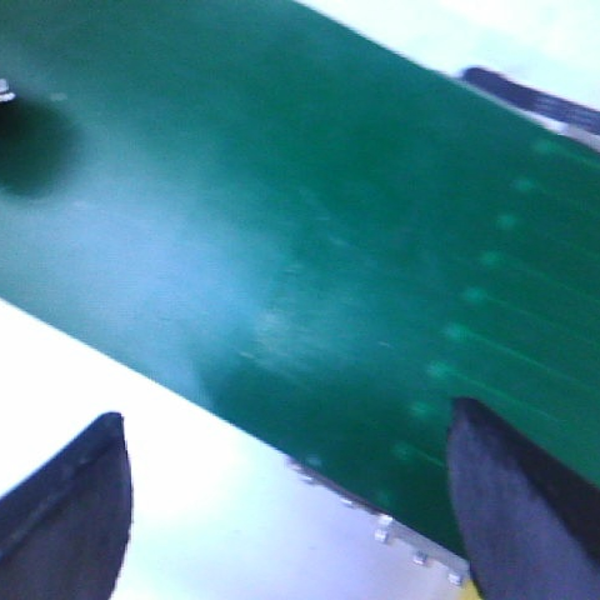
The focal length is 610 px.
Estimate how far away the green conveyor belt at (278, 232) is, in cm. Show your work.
Physical size ≈ 14.2 cm
Opposite edges: (195, 401), (372, 46)
Apparent size = √((372 − 195)² + (401 − 46)²) = 397 px
Distance from the camera = focal length × physical size ÷ apparent size = 610 × 14.2 ÷ 397 = 21.8 cm
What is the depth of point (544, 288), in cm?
21.7
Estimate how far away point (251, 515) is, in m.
0.27
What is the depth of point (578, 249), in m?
0.22
